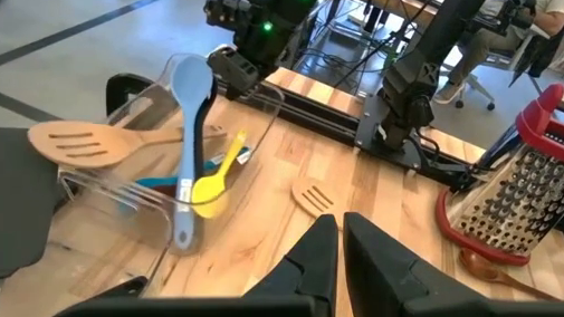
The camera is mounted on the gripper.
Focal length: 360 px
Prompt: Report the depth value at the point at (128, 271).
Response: 38.7 cm.

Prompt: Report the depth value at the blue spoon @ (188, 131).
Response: 45.5 cm.

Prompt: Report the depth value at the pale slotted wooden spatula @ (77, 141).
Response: 34.2 cm.

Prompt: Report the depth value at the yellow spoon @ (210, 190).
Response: 42.9 cm.

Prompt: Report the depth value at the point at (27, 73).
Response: 192.2 cm.

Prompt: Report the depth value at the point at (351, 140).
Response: 65.0 cm.

